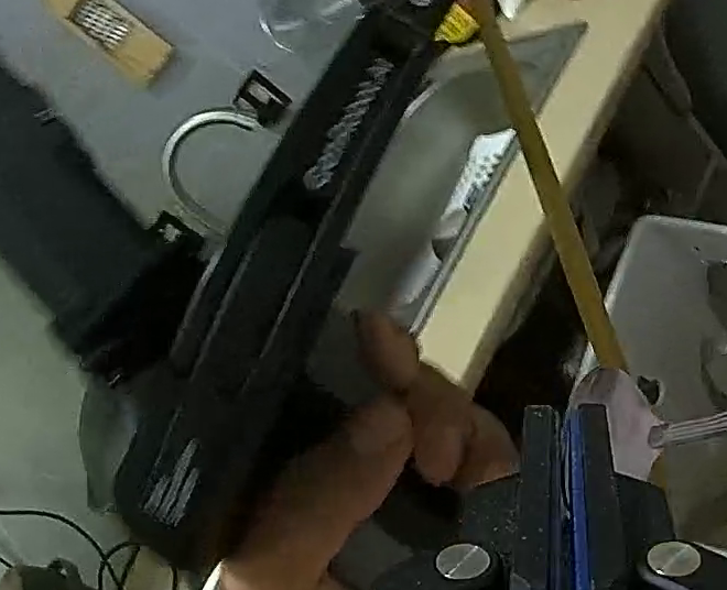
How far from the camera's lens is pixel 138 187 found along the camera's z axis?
2.980 feet

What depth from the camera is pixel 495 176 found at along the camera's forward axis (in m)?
0.65

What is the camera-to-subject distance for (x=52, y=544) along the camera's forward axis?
2.936ft

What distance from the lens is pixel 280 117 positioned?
96.0 cm

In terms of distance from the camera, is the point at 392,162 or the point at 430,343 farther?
the point at 392,162

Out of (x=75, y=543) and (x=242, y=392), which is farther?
(x=75, y=543)

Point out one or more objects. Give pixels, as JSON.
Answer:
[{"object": "long wooden chopstick", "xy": [546, 162]}]

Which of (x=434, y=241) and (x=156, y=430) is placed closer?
(x=156, y=430)

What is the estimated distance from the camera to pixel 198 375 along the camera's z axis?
11.8 centimetres

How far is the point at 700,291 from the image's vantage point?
9.66 inches

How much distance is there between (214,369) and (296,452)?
33 mm

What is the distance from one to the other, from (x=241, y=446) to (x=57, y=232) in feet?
0.17

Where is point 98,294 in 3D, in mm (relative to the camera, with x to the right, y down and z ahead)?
(-51, 0, 122)

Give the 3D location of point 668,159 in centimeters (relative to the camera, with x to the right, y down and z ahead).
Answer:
(45.8, -20.8, 94.2)

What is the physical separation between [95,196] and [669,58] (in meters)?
0.85

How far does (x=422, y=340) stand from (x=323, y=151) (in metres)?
0.49

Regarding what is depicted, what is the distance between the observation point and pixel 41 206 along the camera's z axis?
120 mm

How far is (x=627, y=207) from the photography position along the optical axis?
971 mm
